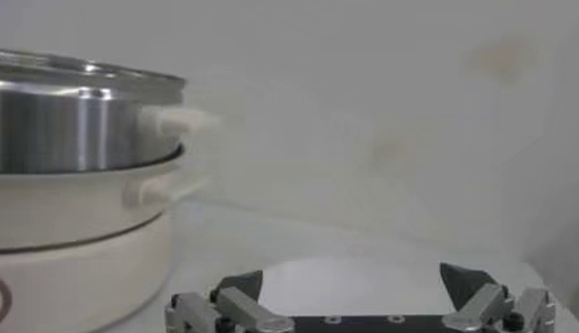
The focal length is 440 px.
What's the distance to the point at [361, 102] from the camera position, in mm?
715 millimetres from the camera.
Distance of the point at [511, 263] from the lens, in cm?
It's about 67.8 centimetres away.
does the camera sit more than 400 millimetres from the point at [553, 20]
yep
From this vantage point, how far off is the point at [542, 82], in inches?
Roughly 25.5 inches.
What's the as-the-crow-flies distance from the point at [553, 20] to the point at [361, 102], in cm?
Close to 31.7 centimetres.
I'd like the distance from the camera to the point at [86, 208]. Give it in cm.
Close to 35.7 centimetres.
